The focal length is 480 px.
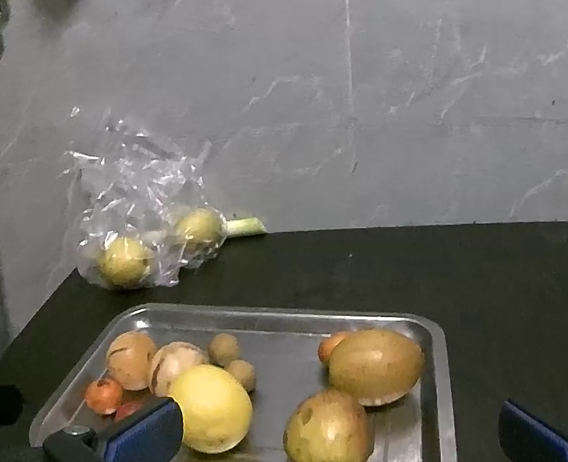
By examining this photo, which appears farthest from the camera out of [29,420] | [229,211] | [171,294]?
[229,211]

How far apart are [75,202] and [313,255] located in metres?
0.353

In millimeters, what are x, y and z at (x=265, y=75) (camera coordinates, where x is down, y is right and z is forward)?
(-187, -25, 576)

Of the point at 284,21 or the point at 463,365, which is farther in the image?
the point at 284,21

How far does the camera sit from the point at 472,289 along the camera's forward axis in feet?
1.592

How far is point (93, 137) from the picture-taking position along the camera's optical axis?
0.603 m

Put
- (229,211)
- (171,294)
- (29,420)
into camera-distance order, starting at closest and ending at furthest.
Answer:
(29,420) < (171,294) < (229,211)

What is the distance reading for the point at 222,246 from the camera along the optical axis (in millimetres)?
623

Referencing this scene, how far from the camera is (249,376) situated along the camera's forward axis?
1.211ft

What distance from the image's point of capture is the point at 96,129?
609mm

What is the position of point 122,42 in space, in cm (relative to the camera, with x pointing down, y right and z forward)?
(-23.9, -20.6, 56.9)

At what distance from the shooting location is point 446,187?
61.2 cm

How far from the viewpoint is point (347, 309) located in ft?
1.572

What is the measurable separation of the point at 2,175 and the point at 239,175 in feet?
1.199

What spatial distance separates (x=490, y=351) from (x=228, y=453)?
0.242 m

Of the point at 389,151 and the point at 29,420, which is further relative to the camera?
the point at 389,151

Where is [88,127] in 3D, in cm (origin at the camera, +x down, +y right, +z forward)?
(-14.1, -26.1, 61.6)

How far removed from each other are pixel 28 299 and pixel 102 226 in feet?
1.066

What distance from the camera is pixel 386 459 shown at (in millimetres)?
311

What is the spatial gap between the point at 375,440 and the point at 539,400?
142 mm

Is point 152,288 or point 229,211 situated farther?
point 229,211

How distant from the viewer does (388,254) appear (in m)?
0.563

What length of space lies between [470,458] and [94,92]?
0.587m
